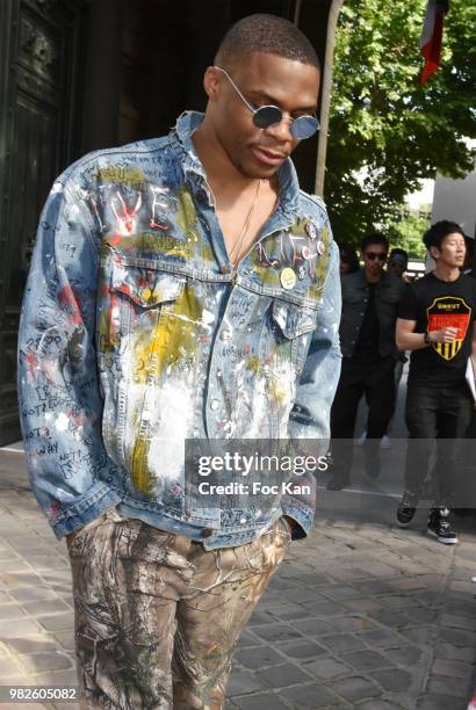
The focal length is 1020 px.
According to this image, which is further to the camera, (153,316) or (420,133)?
(420,133)

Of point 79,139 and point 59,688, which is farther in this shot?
point 79,139

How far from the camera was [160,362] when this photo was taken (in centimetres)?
207

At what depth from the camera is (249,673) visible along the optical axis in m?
4.00

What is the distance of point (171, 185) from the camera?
215 centimetres

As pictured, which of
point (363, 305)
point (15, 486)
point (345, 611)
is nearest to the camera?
point (345, 611)

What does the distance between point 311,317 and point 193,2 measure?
9.20 m

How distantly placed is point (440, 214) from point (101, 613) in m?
26.7

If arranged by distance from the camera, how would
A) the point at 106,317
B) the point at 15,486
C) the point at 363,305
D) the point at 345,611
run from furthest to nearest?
the point at 363,305 → the point at 15,486 → the point at 345,611 → the point at 106,317

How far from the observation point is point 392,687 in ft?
13.1

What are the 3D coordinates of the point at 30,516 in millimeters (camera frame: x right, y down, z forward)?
(-1256, 981, 6188)

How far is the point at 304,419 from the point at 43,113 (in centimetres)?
723

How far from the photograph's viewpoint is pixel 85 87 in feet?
31.0

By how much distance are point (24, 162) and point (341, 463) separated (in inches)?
144

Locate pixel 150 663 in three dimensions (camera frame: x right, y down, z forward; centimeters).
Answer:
(-18, 63, 209)

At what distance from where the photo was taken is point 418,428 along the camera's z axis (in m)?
6.74

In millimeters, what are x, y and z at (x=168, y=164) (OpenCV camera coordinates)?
(-147, -406, 2172)

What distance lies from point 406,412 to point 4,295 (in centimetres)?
351

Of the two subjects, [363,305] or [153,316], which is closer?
[153,316]

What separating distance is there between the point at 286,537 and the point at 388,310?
6.09 metres

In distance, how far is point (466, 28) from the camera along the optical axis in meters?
19.8

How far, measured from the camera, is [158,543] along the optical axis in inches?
81.7

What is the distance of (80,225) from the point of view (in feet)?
6.81
